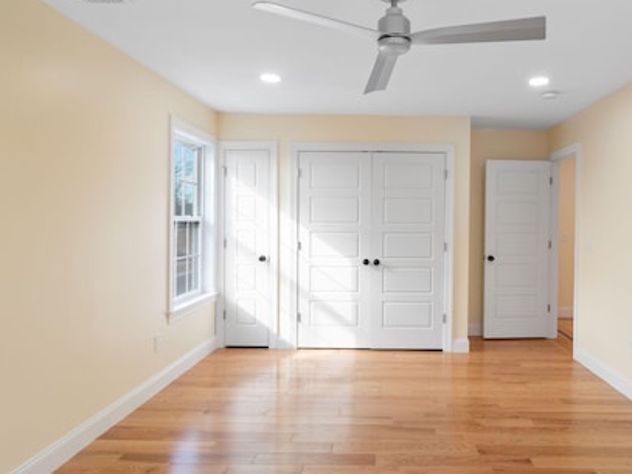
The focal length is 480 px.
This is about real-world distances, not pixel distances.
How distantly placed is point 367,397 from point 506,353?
1.91 metres

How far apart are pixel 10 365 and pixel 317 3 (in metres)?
2.25

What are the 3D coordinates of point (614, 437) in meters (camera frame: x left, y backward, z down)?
(-1.84, -2.77, 1.24)

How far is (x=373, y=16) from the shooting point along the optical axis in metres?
2.51

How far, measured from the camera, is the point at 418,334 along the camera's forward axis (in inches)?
194

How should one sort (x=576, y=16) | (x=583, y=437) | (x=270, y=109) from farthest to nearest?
(x=270, y=109) > (x=583, y=437) > (x=576, y=16)

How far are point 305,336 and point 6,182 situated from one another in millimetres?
3233

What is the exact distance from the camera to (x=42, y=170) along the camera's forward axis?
104 inches

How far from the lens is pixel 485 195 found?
5326 mm

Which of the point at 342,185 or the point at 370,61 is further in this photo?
the point at 342,185

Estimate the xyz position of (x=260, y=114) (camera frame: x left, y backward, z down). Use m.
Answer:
(0.54, -5.03, -1.24)

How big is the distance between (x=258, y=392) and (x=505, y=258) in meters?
3.11

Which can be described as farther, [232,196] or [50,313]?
[232,196]

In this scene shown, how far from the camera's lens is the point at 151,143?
381 cm

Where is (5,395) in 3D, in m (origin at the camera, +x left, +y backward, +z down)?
(1.40, -2.42, 0.72)

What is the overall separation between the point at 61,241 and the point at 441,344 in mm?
3546

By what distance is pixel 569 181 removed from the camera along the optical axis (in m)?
6.57

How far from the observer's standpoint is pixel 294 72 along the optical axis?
3532mm

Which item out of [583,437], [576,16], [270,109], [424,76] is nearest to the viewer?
[576,16]

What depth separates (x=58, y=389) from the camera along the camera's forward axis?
9.09ft

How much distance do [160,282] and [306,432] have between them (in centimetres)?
170

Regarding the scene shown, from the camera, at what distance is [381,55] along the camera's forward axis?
2206 millimetres

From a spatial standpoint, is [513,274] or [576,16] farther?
[513,274]
